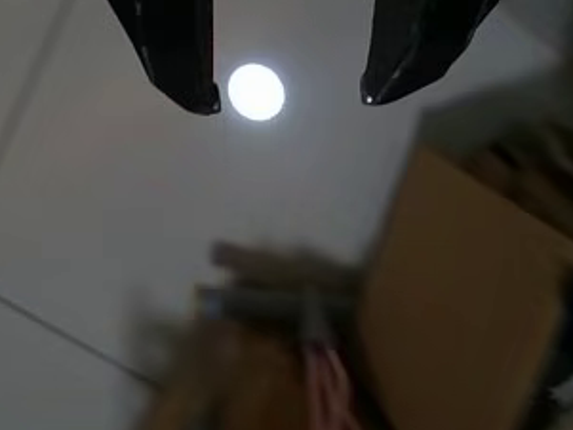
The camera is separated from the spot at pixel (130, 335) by 86 centimeters.
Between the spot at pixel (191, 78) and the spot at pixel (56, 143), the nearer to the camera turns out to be the spot at pixel (191, 78).
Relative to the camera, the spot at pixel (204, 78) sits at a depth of 9 centimeters.
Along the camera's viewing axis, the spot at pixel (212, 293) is 83 centimeters out.
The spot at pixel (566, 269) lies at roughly 48 centimeters from the camera.
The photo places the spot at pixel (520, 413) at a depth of 50 centimeters.
